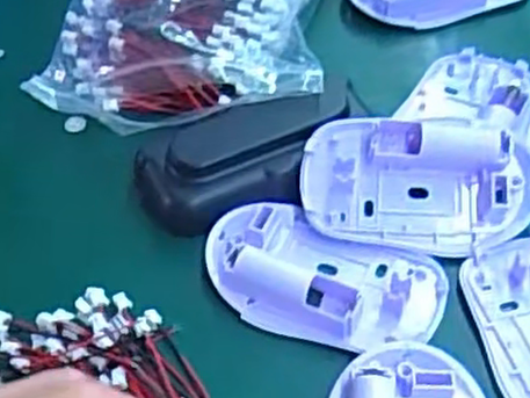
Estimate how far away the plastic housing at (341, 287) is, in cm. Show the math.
Edges: (206, 239), (437, 329)
True size: about 10.0 cm
Size in pixels = sqrt((437 - 206)^2 + (329 - 239)^2) = 248 px
Focal length: about 850 px
Depth = focal length * true size / size in pixels = 850 * 10.0 / 248 = 34.3 cm
